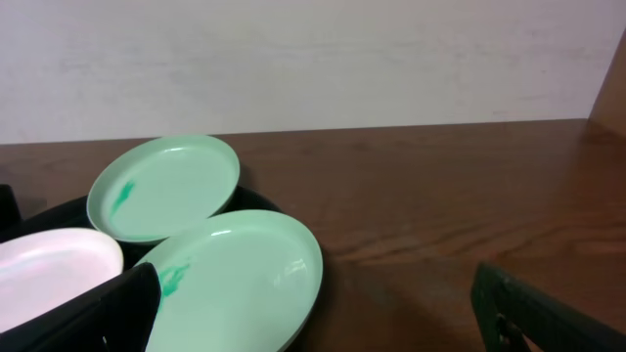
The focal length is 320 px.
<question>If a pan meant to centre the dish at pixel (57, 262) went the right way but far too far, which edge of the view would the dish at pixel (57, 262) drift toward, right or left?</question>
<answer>Right.</answer>
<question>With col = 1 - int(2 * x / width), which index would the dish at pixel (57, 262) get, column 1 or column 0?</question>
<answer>Column 1.</answer>
